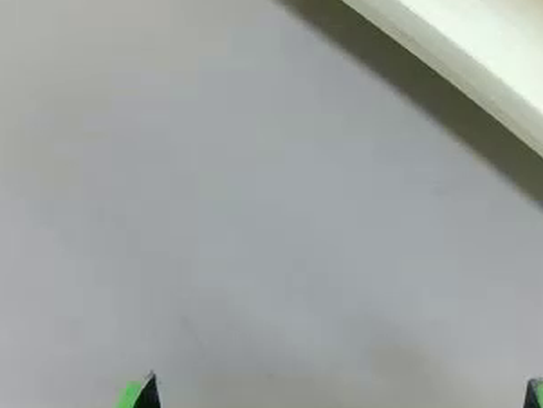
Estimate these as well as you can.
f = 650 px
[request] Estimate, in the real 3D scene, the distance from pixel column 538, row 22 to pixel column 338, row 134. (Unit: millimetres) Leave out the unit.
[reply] 94
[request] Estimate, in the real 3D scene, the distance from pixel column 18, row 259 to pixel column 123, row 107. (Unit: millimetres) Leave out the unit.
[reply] 75
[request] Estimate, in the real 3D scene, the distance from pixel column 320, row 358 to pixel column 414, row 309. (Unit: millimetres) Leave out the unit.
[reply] 42
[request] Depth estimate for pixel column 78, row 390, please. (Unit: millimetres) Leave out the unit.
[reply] 242
